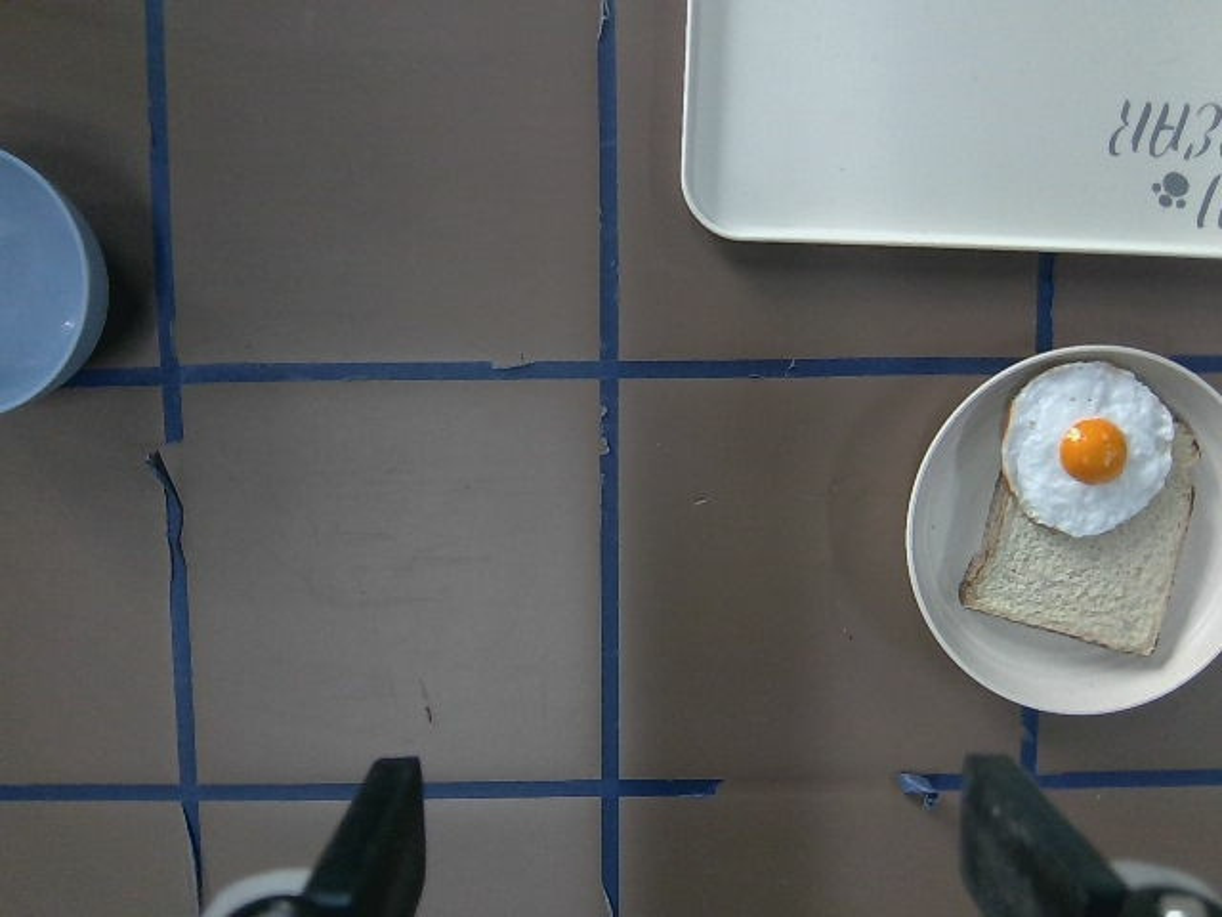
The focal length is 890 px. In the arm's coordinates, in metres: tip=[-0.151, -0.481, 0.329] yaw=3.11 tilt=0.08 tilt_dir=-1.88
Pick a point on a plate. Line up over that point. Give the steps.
Plate: at (946, 507)
Going straight down, the gripper lands at: (631, 542)
Gap right in the image ≈ 0.174 m
Gap up in the image ≈ 0.016 m
Image right, in the arm's axes = (cos(yaw), sin(yaw)) = (cos(3.11), sin(3.11)) = (-1.000, 0.032)
Image up, in the arm's axes = (-sin(yaw), cos(yaw)) = (-0.032, -1.000)
Move = gap right · image right + gap up · image up = 0.174 · (-1.000, 0.032) + 0.016 · (-0.032, -1.000) = (-0.175, -0.010) m
New position = tip + move = (-0.151, -0.481) + (-0.175, -0.010) = (-0.326, -0.491) m
Distance to move = √((-0.175)² + (-0.010)²) = 0.175 m
Already lined up (within 0.02 m)? 0.175 ≥ 0.02, so no
